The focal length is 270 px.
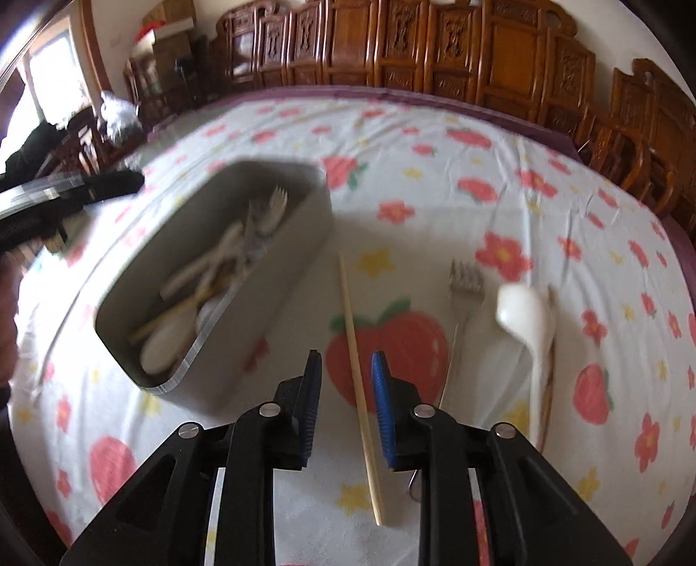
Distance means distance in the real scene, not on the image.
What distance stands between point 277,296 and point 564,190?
39.7 centimetres

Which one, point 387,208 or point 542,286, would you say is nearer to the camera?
point 542,286

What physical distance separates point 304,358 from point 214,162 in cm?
36.3

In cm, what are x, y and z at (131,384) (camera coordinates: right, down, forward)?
(-18.1, 7.6, 16.1)

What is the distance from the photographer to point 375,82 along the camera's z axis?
90.7 cm

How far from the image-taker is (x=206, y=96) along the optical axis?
1.248 meters

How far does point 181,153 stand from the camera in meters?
0.419

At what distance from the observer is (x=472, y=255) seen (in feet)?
0.684

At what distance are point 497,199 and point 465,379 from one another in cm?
20.9

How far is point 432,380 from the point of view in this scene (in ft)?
0.511

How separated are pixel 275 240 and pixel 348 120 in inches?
14.16

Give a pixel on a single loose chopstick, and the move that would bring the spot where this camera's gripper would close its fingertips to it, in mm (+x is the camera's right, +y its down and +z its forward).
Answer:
(359, 392), offset (7, 23, 26)

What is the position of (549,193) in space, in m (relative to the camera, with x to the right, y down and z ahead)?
(0.270, -0.134, 0.261)

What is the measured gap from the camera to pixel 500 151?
1.050ft

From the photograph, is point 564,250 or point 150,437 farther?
point 564,250

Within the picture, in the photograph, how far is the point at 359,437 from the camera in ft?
0.460

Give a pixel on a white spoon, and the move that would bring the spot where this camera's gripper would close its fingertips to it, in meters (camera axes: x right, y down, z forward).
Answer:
(529, 322), offset (0.120, -0.017, 0.019)

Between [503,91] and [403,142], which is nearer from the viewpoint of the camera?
[403,142]

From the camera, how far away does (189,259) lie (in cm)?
22.5
